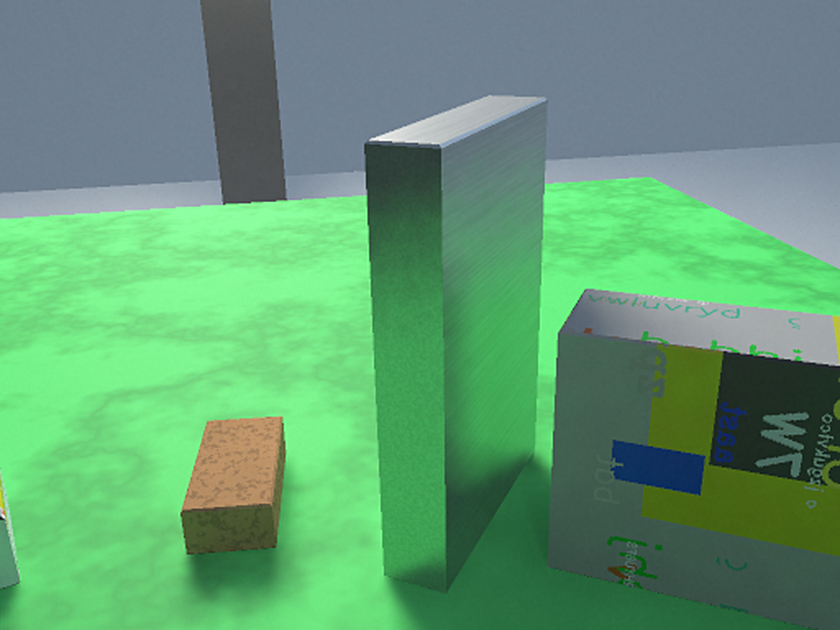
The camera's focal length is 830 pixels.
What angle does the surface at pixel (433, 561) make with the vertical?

0 deg.

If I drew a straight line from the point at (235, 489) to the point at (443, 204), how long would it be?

126 mm.

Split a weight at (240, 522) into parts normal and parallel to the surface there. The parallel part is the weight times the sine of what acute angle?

90 deg.

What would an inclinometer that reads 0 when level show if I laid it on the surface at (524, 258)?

90 deg.

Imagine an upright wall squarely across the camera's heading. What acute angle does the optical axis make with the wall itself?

68 deg.

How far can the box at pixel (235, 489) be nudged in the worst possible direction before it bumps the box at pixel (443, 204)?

38 mm.

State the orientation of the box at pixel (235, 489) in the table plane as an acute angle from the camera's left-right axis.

85 deg.

